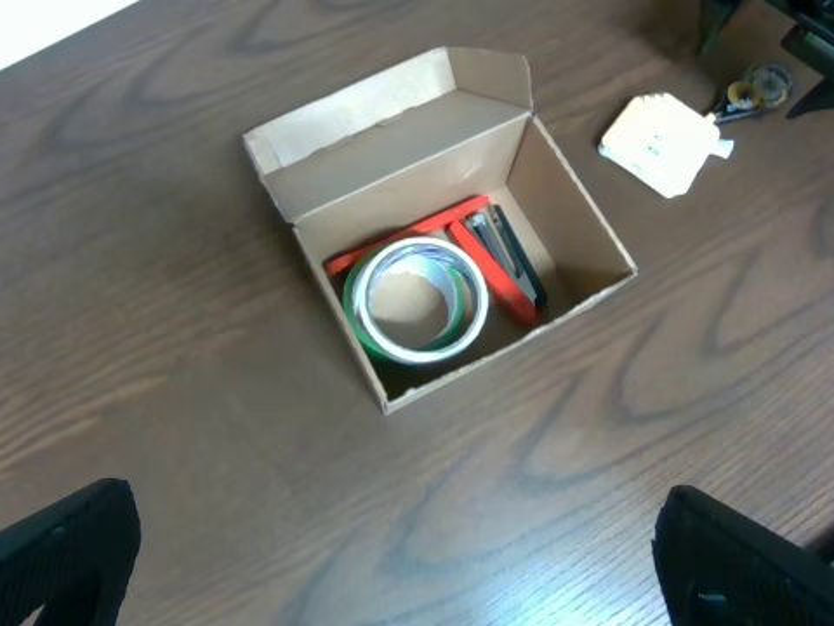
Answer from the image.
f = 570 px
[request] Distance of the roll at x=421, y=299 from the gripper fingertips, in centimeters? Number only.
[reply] 37.8
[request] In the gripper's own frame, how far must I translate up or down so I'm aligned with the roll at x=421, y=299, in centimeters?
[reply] 12.4 down
